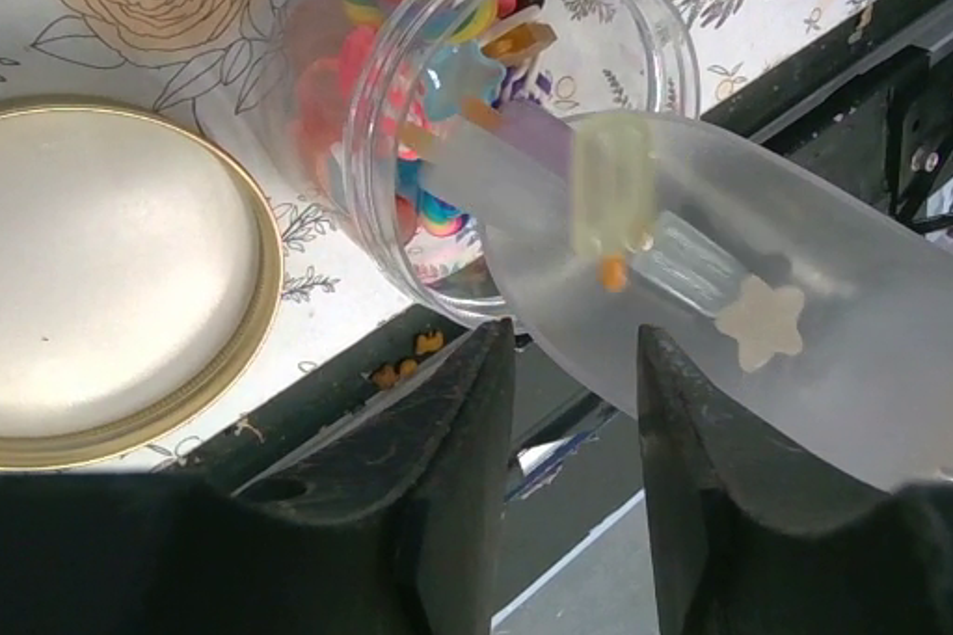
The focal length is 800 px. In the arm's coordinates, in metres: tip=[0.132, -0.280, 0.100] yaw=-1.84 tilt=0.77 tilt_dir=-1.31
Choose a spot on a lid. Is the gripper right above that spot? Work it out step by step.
Lid: pixel (40, 280)
Going straight down, the gripper lands at: (564, 336)
Gap right in the picture ~ -0.073 m
Gap up in the picture ~ -0.001 m
Picture right, in the arm's axes = (cos(yaw), sin(yaw)) = (cos(-1.84), sin(-1.84)) = (-0.266, -0.964)
Picture up, in the arm's axes = (-sin(yaw), cos(yaw)) = (0.964, -0.266)
Move = gap right * picture right + gap up * picture up = -0.073 * (-0.266, -0.964) + (-0.001) * (0.964, -0.266) = (0.018, 0.071) m
New position = tip + move = (0.132, -0.280) + (0.018, 0.071) = (0.150, -0.209) m
Distance to move = sqrt(0.018**2 + 0.071**2) = 0.073 m
Lined up (within 0.02 m)? 0.073 >= 0.02, so no
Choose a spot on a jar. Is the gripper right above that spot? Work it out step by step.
Jar: pixel (430, 4)
Going straight down, the gripper lands at: (564, 336)
Gap right in the picture ~ 0.002 m
Gap up in the picture ~ 0.054 m
Picture right, in the arm's axes = (cos(yaw), sin(yaw)) = (cos(-1.84), sin(-1.84)) = (-0.266, -0.964)
Picture up, in the arm's axes = (-sin(yaw), cos(yaw)) = (0.964, -0.266)
Move = gap right * picture right + gap up * picture up = 0.002 * (-0.266, -0.964) + 0.054 * (0.964, -0.266) = (0.052, -0.016) m
New position = tip + move = (0.132, -0.280) + (0.052, -0.016) = (0.184, -0.296) m
Distance to move = sqrt(0.052**2 + (-0.016)**2) = 0.054 m
Lined up (within 0.02 m)? 0.054 >= 0.02, so no
